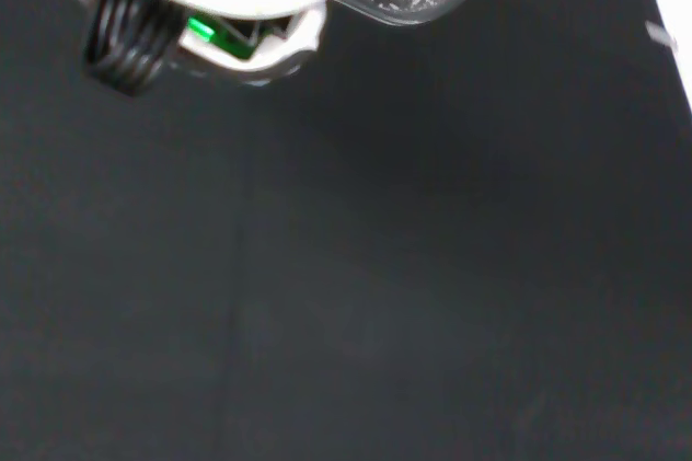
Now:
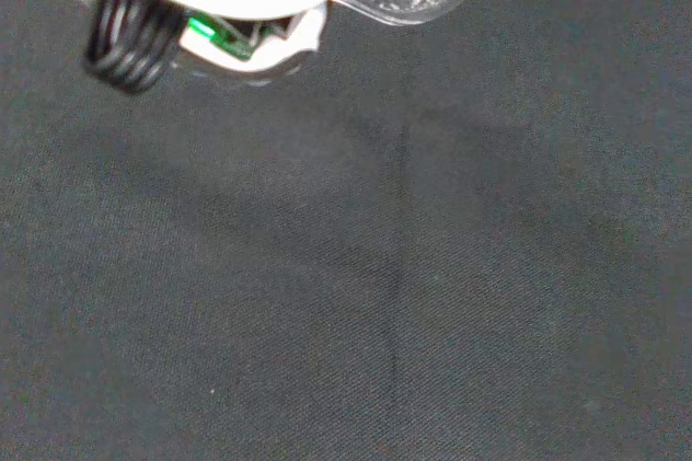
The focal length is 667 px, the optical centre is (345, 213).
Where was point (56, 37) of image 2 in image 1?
[51, 259]
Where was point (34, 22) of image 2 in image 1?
[40, 251]
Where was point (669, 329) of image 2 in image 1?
[372, 403]
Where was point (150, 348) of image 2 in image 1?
[100, 423]
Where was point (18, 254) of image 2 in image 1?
[34, 377]
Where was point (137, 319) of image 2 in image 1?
[93, 408]
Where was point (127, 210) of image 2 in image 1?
[88, 352]
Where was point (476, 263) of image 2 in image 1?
[271, 372]
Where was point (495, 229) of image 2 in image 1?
[283, 353]
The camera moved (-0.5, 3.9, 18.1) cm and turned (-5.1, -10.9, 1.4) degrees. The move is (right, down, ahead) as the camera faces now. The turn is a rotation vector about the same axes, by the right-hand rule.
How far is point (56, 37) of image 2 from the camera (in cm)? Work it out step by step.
Same point in image 1: (51, 259)
Lens distortion: small
Corrected for the turn = (51, 259) rotated by (5.1, 10.9, -1.4) degrees = (193, 204)
Shift in y = 204 - 37 = 167 px
Pixels from centre = 204 - 213 = -9 px
Depth = (focal length · move down - pixels from centre · move ahead) / shift = (667 · 3.9 - (-9) · 18.1) / 167 = (2601.3 - (-162.9)) / 167 = 2764.2 / 167 = 16.6 cm
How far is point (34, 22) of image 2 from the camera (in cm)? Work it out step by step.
Same point in image 1: (40, 251)
Lens distortion: small
Corrected for the turn = (40, 251) rotated by (5.1, 10.9, -1.4) degrees = (183, 196)
Shift in y = 196 - 22 = 174 px
Pixels from centre = 196 - 213 = -17 px
Depth = (focal length · move down - pixels from centre · move ahead) / shift = (667 · 3.9 - (-17) · 18.1) / 174 = (2601.3 - (-307.7)) / 174 = 2909 / 174 = 16.7 cm
